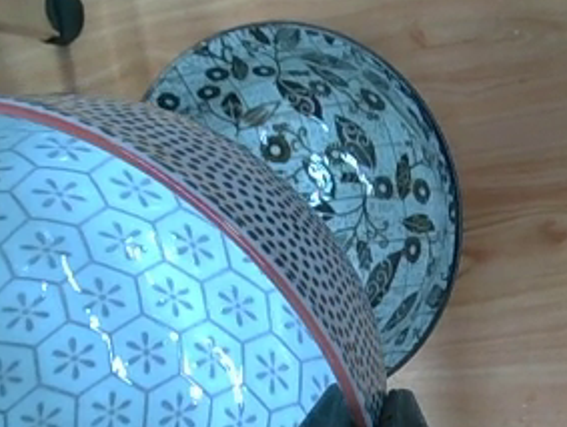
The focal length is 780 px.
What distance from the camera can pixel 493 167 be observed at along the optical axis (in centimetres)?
26.9

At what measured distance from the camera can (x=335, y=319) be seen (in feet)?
0.394

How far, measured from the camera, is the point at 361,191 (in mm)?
282

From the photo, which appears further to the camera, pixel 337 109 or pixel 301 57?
pixel 337 109

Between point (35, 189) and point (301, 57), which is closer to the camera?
point (35, 189)

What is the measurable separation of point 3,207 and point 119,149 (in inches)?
2.41

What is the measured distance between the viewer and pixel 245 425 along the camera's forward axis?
0.173 metres

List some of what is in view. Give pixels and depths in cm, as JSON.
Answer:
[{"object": "hexagon-patterned bowl", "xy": [73, 333], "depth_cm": 18.0}, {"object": "leaf-patterned bowl", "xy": [353, 153], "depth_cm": 28.0}]

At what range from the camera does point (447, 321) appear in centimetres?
28.1

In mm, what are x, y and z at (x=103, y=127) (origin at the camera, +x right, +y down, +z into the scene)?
(-25, -12, 120)

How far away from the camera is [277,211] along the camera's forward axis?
12.5 centimetres

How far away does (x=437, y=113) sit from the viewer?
277mm

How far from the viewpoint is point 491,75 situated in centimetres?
26.8

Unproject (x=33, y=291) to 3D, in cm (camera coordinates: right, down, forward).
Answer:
(-5.3, 1.7, 17.8)

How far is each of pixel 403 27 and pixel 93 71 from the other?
13.3 cm

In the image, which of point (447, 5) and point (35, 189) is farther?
point (447, 5)
